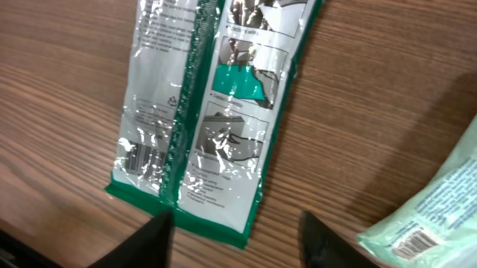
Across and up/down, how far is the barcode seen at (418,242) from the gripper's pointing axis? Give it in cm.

10.7 to the right; 4.5 down

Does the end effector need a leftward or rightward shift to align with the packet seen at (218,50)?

left

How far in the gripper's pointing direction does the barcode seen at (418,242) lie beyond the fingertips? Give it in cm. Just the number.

3.0

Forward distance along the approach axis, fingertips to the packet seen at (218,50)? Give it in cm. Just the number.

10.6

